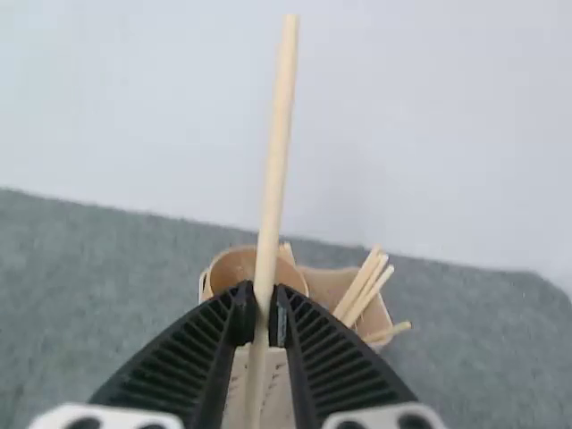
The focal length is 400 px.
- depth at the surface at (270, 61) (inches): 19.3
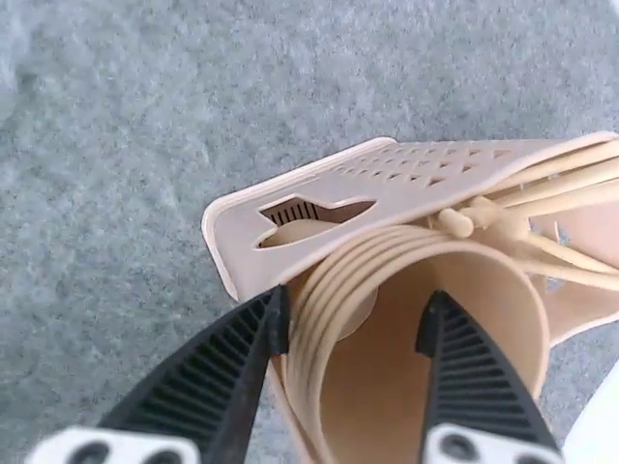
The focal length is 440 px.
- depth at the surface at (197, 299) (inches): 10.9
